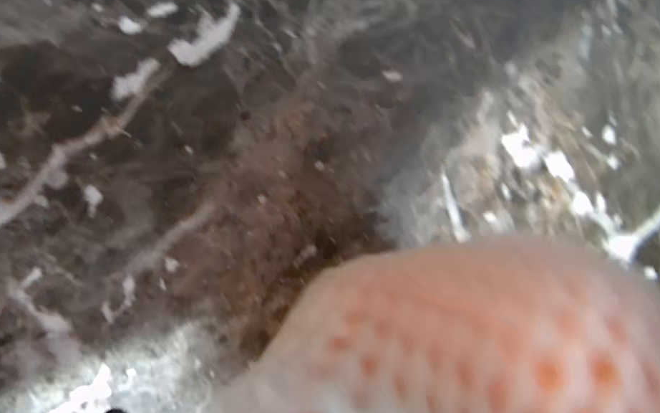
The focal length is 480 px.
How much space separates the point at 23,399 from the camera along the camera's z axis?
0.111 m

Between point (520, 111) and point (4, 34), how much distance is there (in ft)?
0.538

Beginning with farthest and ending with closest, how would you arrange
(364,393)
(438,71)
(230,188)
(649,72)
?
(649,72) → (438,71) → (230,188) → (364,393)

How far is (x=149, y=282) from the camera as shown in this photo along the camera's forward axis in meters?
0.123

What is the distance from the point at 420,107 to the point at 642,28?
0.360 ft

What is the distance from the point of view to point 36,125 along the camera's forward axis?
101mm

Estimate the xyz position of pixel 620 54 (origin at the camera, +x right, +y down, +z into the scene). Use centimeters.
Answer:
(10.7, -5.6, 20.6)

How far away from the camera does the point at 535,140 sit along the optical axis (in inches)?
7.49

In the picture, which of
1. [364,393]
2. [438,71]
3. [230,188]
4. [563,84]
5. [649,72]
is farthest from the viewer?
[649,72]

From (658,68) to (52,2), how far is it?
0.228m

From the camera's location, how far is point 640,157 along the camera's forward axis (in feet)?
0.736

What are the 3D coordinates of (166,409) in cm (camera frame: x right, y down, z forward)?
(-4.6, 5.2, 13.2)

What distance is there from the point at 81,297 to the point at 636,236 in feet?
0.723

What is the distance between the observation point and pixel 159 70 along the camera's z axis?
11.4 centimetres

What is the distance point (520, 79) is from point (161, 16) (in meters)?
0.126

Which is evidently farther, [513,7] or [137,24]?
[513,7]

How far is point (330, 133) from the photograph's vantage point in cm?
14.4

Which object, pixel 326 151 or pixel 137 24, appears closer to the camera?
pixel 137 24

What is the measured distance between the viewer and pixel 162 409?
131 millimetres

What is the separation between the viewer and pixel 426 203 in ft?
0.553

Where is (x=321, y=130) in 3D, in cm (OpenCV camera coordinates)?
(-0.4, -2.1, 14.2)

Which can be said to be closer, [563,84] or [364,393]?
[364,393]

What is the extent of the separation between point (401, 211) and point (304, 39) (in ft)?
0.201
